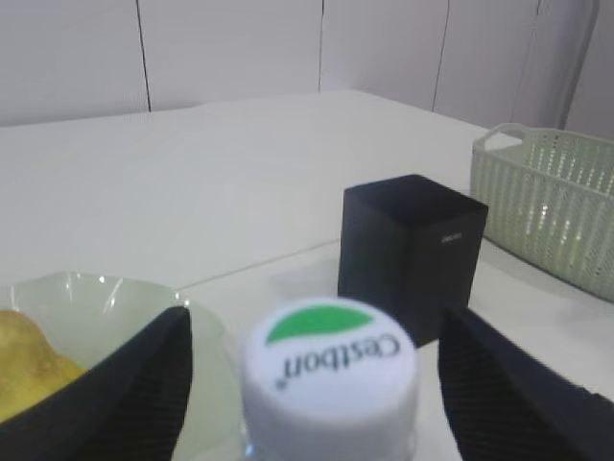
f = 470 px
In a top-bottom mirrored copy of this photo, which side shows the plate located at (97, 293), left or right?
Left.
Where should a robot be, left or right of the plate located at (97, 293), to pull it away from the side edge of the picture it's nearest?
Right.
